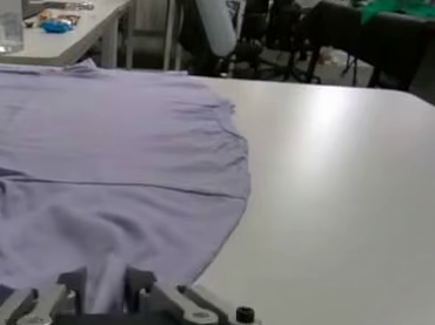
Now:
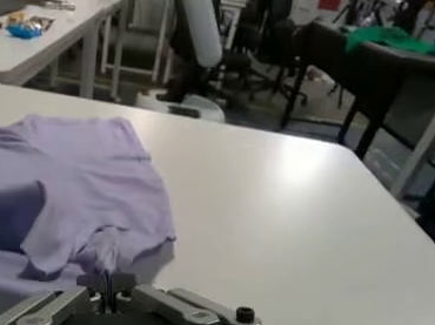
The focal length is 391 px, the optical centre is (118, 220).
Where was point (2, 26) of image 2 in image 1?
[33, 25]
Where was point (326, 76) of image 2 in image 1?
[338, 56]
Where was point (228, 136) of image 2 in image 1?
[285, 93]
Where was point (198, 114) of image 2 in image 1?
hidden
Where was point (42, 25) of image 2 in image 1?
[72, 20]
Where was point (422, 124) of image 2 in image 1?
out of view
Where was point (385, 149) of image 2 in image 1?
hidden
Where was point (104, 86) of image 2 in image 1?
hidden
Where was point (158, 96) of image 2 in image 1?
hidden
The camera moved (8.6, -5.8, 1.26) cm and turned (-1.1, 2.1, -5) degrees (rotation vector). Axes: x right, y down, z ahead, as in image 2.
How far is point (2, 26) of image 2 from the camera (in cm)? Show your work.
Same point in image 1: (33, 25)
Lens distortion: small
Corrected for the turn = (33, 25) rotated by (1.1, -2.1, 5) degrees = (35, 6)
Shift in x = 35 - 2 = 33 px
Pixels from centre = 35 - 118 = -83 px
Depth = (focal length * move right - pixels from centre * move ahead) / shift = (391 * 8.6 - (-83) * 1.26) / 33 = (3362.6 - (-104.58)) / 33 = 3467.18 / 33 = 105.1 cm
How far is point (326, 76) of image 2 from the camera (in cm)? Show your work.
Same point in image 1: (338, 56)
Lens distortion: small
Corrected for the turn = (338, 56) rotated by (1.1, -2.1, 5) degrees = (335, 70)
Shift in x = 335 - 326 = 9 px, too small to triangulate
Depth ≈ 448.8 cm
